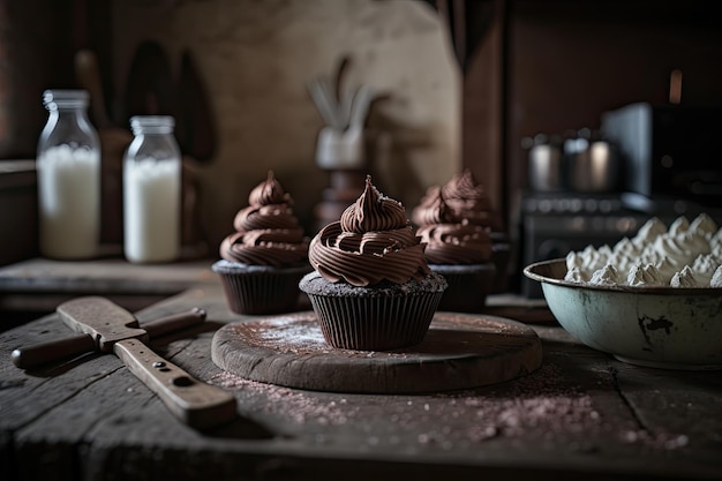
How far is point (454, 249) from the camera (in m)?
0.602
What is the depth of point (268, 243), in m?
0.607
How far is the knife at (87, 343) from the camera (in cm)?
49.8
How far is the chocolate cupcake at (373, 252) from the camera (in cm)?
47.8
